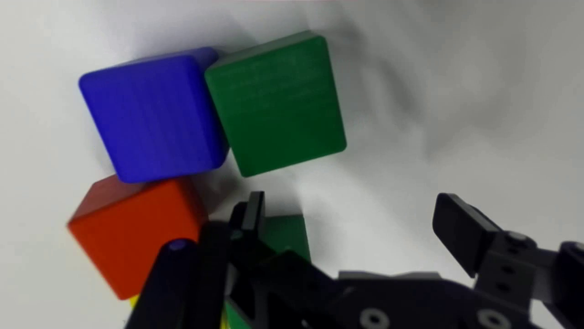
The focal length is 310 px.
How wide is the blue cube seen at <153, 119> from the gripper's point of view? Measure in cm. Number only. 5.0
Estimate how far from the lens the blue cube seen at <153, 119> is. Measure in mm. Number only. 131
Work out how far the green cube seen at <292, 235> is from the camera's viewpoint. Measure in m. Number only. 0.193
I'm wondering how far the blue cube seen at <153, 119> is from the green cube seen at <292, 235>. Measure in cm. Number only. 10.6
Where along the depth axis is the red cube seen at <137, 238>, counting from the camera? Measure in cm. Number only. 15.6
